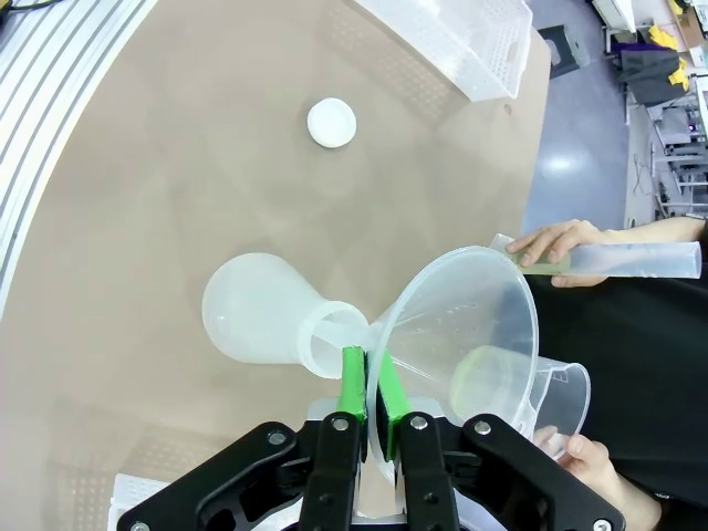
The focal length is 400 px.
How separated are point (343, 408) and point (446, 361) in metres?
0.10

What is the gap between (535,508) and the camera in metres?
0.07

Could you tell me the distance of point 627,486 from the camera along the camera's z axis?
37.5 cm

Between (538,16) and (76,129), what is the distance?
9.208 ft

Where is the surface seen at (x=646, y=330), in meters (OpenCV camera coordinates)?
(0.368, 0.074, 0.415)

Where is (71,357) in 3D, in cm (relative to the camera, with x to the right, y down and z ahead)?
(-25.2, 7.5, 28.1)

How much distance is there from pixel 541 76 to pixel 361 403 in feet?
2.47

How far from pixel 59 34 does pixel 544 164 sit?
2364 mm

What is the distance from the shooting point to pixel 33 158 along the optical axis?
0.25m

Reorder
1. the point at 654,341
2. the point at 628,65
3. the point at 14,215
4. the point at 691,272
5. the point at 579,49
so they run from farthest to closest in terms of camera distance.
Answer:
the point at 628,65
the point at 579,49
the point at 654,341
the point at 691,272
the point at 14,215

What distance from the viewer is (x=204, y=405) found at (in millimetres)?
351

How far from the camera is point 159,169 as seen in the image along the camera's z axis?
0.32 meters

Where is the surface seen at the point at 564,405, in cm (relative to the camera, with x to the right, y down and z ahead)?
(21.0, 13.6, 35.5)

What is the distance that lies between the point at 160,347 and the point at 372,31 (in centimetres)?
43.2

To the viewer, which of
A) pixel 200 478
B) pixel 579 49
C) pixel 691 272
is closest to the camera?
pixel 200 478

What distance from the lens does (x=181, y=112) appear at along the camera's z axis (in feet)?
1.07

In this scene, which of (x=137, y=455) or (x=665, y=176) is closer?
(x=137, y=455)

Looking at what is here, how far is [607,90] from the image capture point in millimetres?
2729

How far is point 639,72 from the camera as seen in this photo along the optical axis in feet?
7.91

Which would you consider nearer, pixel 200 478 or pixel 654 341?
pixel 200 478

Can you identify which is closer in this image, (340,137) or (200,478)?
(200,478)

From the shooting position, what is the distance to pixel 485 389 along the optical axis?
0.20 meters

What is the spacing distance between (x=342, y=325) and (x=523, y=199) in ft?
1.61
